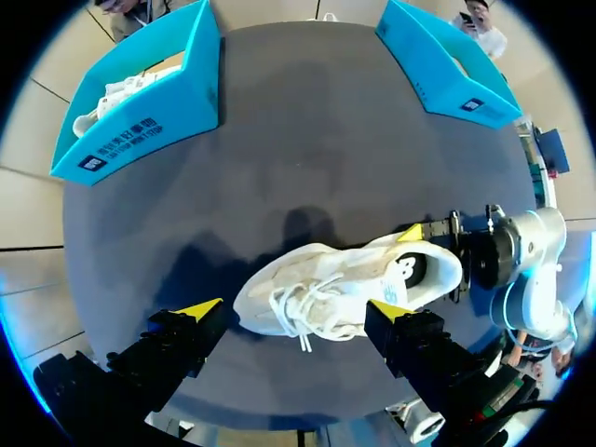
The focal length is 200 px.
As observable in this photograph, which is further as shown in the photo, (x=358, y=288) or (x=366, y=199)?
(x=366, y=199)

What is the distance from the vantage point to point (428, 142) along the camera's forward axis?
0.956 ft

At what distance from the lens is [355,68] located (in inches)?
11.40

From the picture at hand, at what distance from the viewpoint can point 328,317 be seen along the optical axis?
0.622ft

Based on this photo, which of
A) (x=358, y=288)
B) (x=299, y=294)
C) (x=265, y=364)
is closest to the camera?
(x=358, y=288)

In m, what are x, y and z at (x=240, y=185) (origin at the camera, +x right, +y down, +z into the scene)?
(-0.082, -0.062, 0.277)

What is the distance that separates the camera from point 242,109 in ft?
0.916

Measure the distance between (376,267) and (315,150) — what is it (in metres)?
0.194

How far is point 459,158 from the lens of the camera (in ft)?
0.966

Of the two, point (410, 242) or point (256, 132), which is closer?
point (410, 242)

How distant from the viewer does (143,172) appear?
27.0cm

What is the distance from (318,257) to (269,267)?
0.220 feet

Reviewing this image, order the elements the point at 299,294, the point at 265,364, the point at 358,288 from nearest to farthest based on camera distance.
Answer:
the point at 358,288
the point at 299,294
the point at 265,364

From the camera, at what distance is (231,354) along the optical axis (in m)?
0.272

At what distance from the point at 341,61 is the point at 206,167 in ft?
1.110

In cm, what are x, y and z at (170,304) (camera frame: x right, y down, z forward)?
(-21.6, 13.1, 27.0)

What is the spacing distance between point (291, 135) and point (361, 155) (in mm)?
114

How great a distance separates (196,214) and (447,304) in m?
0.489

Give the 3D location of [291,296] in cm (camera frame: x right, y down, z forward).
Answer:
(-0.6, 7.2, 19.9)

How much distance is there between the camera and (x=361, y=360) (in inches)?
10.98

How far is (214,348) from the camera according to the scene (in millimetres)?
271

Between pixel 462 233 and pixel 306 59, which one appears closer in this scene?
pixel 462 233

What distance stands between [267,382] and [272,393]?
34mm
